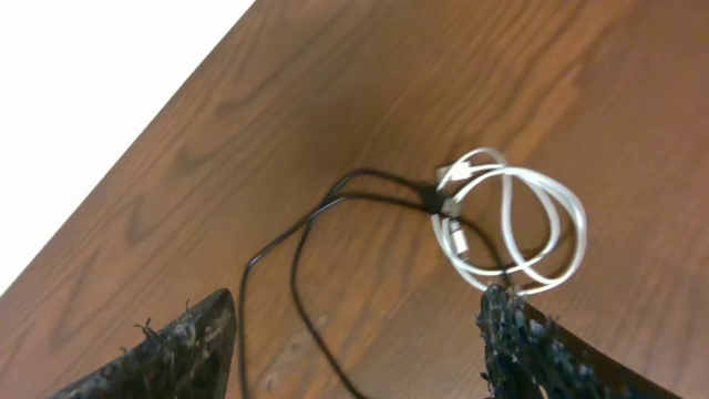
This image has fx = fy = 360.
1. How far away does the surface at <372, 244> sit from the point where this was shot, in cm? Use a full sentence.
In camera coordinates, the surface at <372, 244> has a depth of 32 cm.
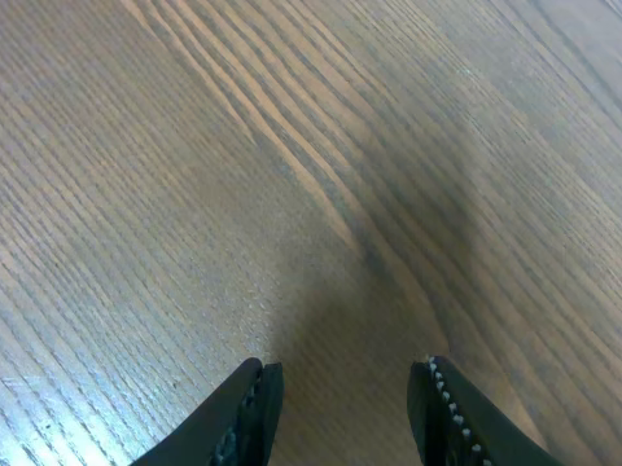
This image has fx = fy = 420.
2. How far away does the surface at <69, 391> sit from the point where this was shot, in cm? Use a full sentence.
In camera coordinates, the surface at <69, 391> has a depth of 17 cm.
